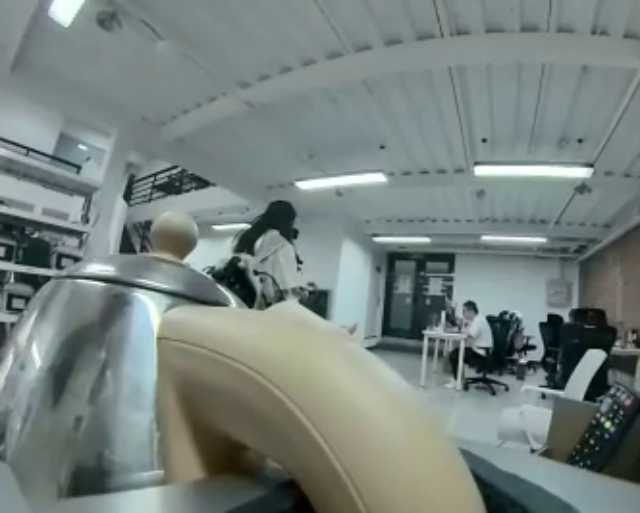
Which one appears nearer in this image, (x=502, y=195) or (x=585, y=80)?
(x=585, y=80)

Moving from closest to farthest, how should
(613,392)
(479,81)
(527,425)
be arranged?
1. (613,392)
2. (527,425)
3. (479,81)

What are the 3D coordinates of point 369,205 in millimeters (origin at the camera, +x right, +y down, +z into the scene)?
(829, -902, 5040)

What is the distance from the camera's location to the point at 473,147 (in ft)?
9.525

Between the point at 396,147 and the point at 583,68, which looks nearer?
the point at 583,68

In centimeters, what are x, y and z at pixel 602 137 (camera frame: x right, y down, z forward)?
(267.2, -132.7, 194.9)

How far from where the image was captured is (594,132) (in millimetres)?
1936

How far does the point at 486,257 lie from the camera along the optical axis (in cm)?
448.9

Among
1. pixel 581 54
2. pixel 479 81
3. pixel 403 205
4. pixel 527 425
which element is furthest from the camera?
pixel 403 205

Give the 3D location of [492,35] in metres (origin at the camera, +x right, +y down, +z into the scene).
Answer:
(1.038, -1.551, 1.514)

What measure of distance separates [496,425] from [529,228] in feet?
12.103

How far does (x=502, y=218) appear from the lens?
4.470 meters

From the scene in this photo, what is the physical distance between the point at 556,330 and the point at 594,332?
4.885 feet

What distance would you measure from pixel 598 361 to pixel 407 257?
4206 mm

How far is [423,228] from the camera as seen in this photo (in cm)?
499.4

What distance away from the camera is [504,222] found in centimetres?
442.4

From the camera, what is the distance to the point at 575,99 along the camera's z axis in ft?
5.645

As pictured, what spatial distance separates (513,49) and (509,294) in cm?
388.4

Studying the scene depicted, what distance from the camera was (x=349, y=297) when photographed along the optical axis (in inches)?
200.05

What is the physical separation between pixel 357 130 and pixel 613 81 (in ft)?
8.182

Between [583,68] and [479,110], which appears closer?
[583,68]

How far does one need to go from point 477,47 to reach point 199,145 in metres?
3.534

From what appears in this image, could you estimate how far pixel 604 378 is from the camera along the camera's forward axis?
5.208 ft
